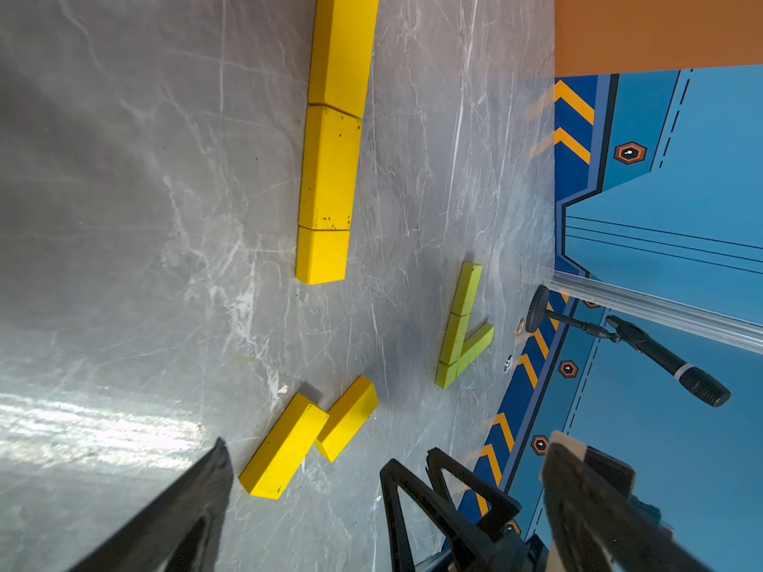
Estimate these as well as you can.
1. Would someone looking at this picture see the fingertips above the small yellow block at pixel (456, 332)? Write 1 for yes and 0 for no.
0.
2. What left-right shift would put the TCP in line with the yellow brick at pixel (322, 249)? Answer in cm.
Left: 4.0cm.
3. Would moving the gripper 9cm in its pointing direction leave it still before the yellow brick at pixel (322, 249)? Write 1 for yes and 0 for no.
1
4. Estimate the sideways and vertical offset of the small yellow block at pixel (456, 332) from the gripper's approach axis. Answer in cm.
Right: 8.0cm; down: 14.0cm.
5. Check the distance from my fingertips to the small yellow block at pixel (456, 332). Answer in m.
Roughly 0.306m.
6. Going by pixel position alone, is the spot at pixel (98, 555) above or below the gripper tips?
Below.
